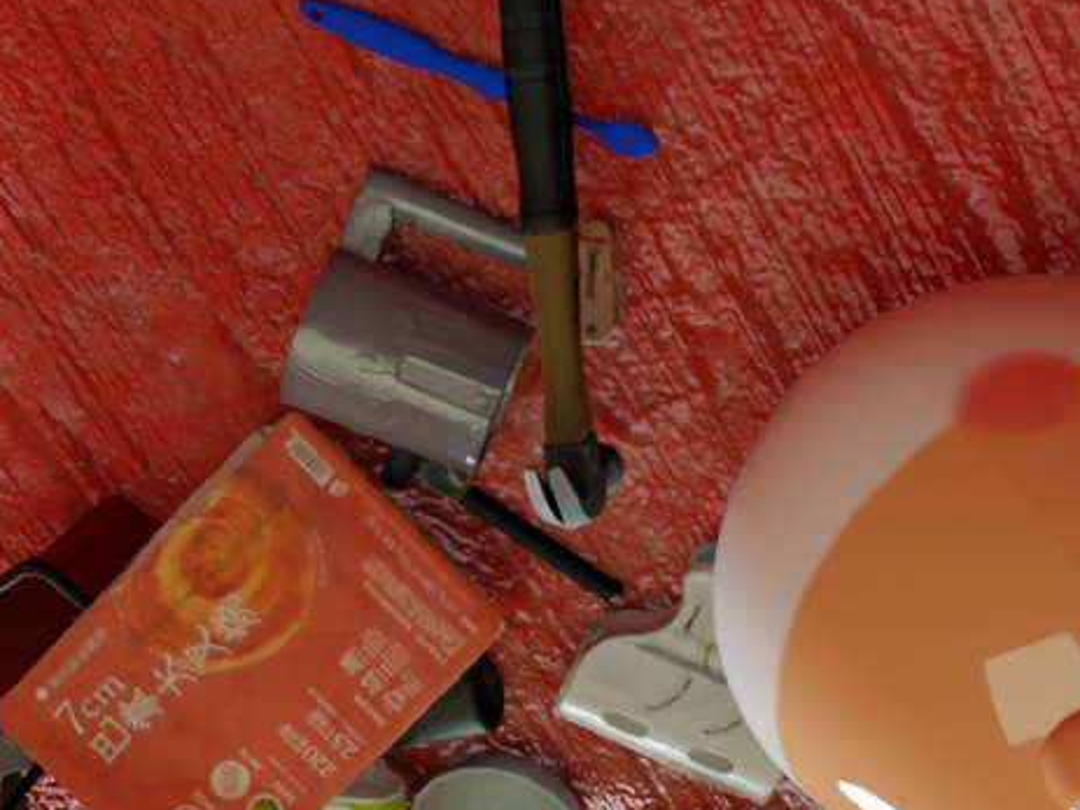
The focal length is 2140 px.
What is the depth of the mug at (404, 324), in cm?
105.0
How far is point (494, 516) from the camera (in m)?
1.116
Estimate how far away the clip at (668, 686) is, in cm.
111.5
